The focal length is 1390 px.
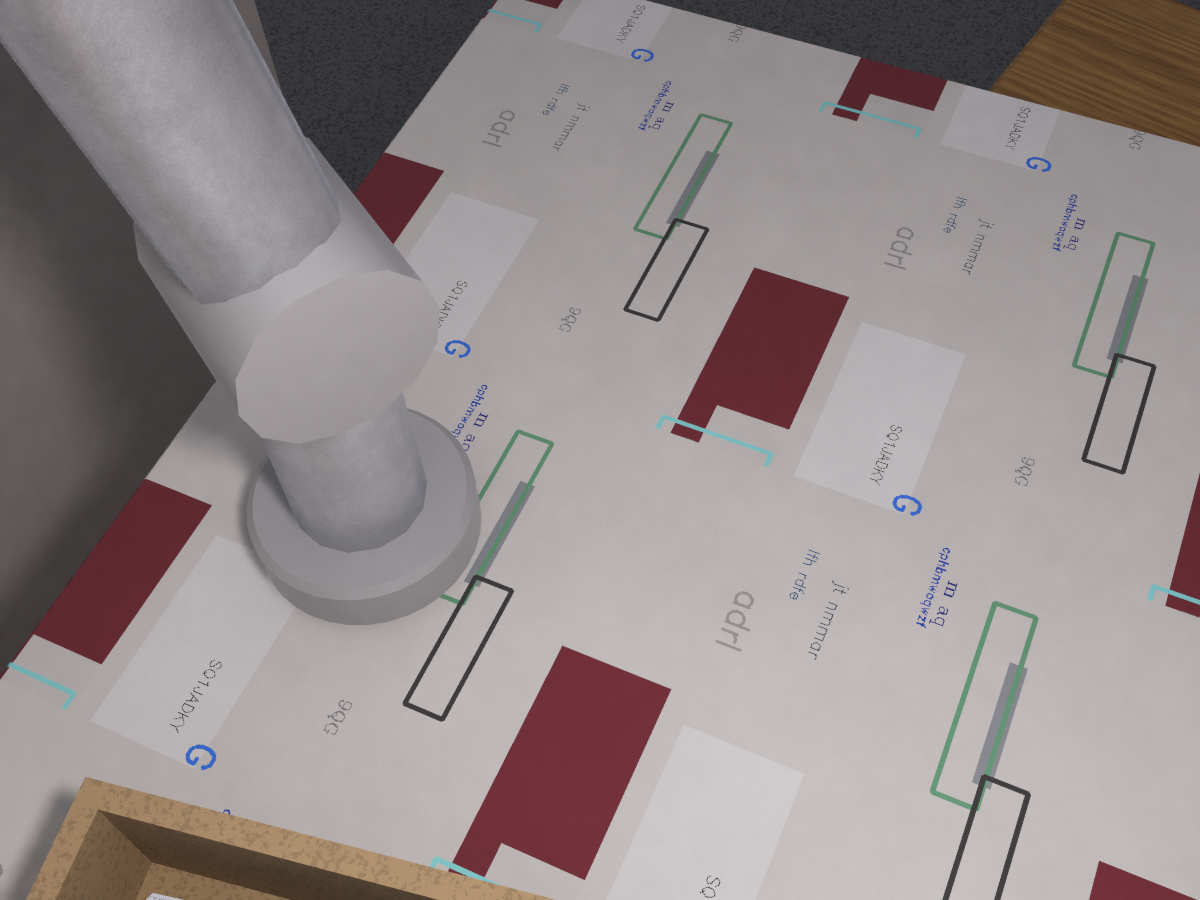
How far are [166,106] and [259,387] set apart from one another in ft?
0.408

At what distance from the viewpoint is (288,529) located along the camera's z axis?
68.2 centimetres

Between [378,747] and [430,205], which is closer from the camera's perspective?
[378,747]

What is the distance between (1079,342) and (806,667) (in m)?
0.255

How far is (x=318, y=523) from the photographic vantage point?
65.6 centimetres

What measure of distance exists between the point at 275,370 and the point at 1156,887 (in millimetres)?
435

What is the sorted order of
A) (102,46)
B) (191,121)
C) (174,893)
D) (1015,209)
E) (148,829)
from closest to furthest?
(102,46) → (191,121) → (148,829) → (174,893) → (1015,209)

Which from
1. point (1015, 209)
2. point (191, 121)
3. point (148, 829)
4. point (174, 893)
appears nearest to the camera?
point (191, 121)

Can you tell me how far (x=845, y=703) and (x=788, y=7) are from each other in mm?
1588

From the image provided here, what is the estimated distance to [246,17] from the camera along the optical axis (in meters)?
1.132

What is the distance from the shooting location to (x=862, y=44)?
1.988 m

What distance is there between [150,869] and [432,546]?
0.633 ft

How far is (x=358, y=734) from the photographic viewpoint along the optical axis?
0.659m

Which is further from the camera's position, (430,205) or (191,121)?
(430,205)

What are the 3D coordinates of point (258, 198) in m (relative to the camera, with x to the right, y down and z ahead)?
(-0.116, -0.086, 0.472)

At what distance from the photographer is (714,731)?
0.653 meters

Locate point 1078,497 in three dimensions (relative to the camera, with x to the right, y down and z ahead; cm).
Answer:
(24.7, 2.4, 71.6)

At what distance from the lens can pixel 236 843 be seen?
55.6cm

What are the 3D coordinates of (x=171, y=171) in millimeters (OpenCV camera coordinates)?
(-138, -90, 446)

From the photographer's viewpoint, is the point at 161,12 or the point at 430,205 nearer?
the point at 161,12

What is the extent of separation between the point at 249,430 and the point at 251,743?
18.2 centimetres

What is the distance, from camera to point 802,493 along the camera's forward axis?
2.373ft

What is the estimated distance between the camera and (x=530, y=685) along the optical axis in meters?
0.670
